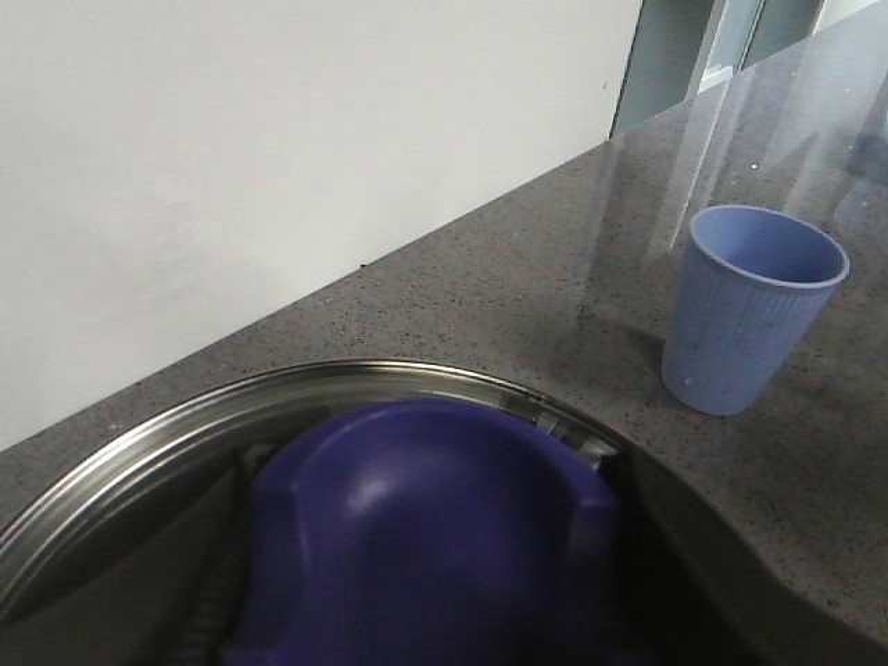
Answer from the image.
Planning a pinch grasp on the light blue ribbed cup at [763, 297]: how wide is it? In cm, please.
7.2

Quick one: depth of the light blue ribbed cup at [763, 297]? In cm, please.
35.3

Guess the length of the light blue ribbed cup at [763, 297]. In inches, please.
4.7

